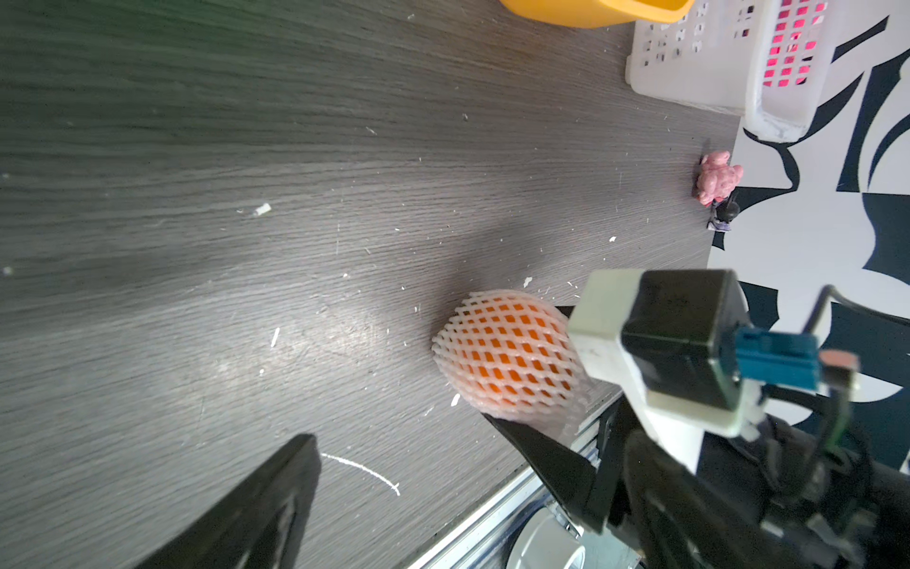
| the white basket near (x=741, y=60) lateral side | right |
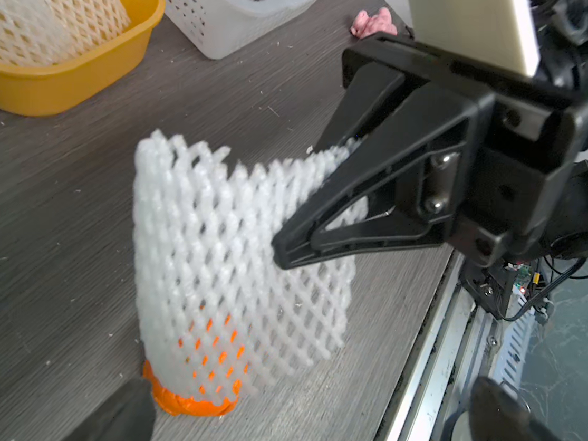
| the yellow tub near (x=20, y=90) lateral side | left |
